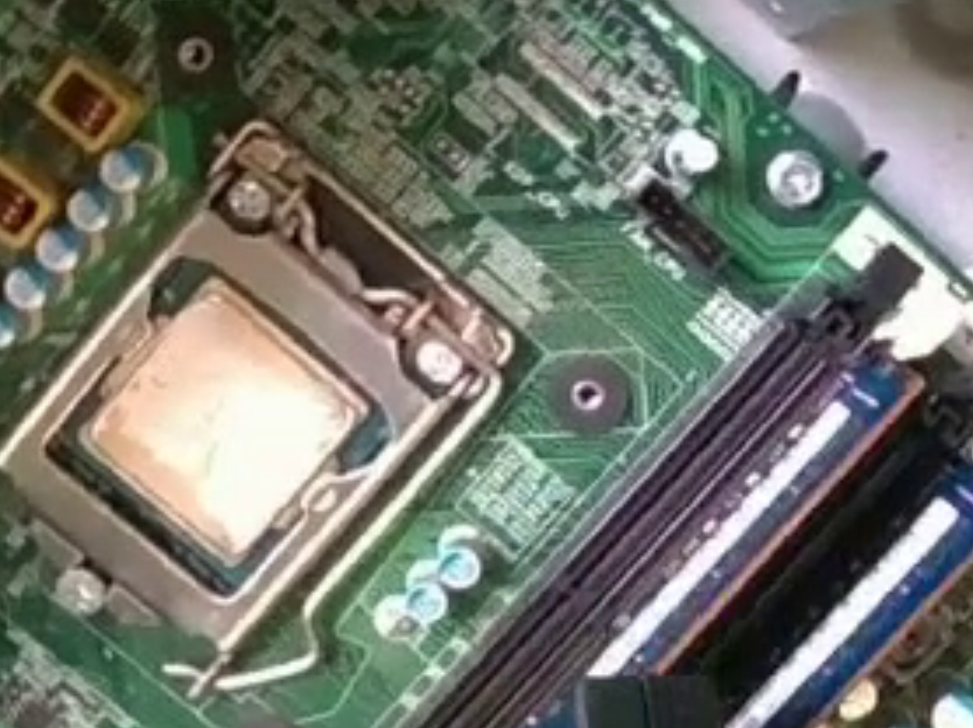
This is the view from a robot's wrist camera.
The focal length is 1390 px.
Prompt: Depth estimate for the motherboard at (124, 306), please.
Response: Approximately 20.0 centimetres.

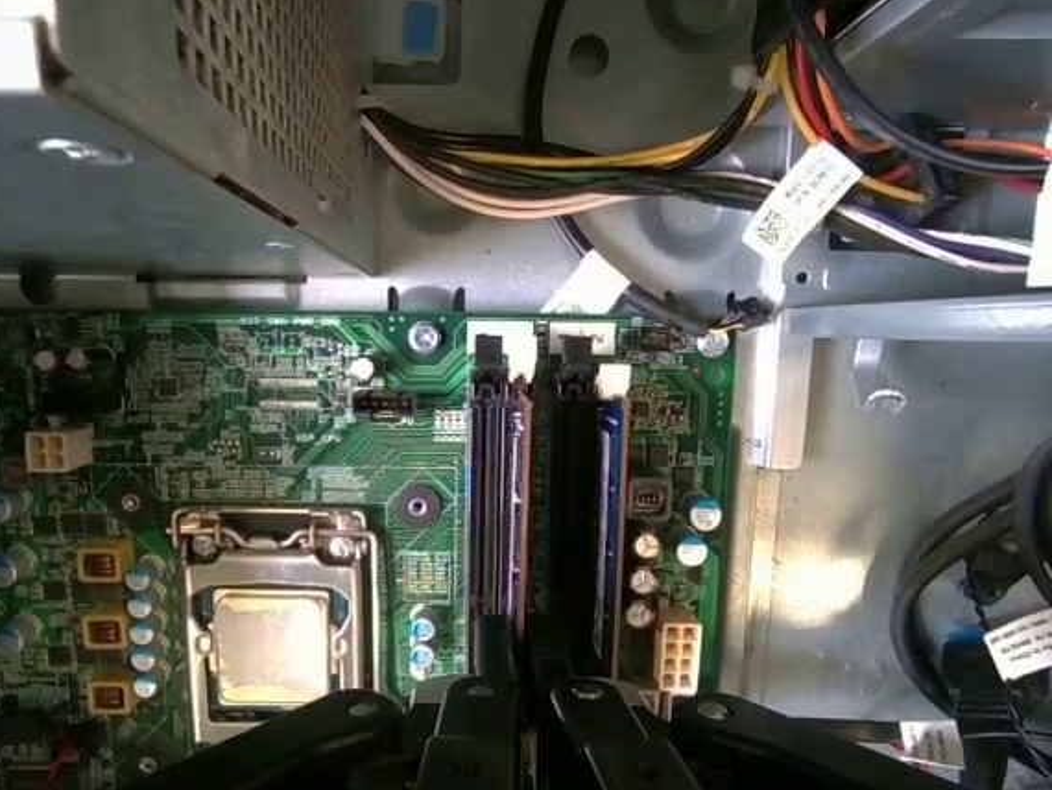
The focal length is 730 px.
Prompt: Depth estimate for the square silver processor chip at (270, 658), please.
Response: Approximately 19.2 centimetres.

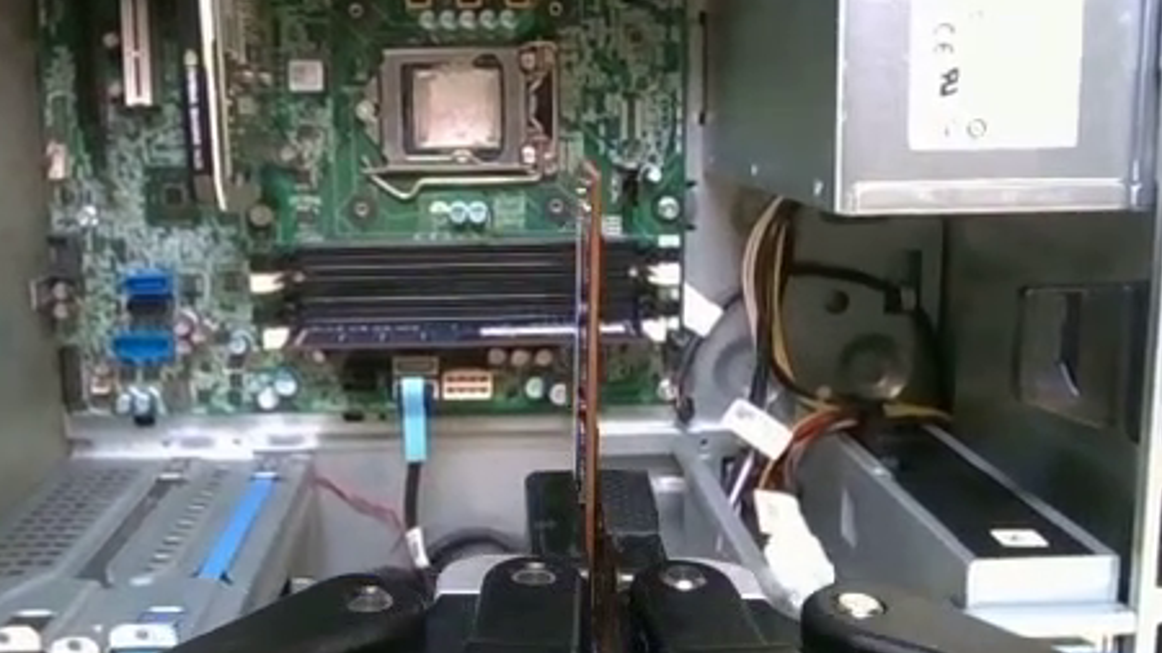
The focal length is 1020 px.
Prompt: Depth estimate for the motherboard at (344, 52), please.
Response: Approximately 38.8 centimetres.

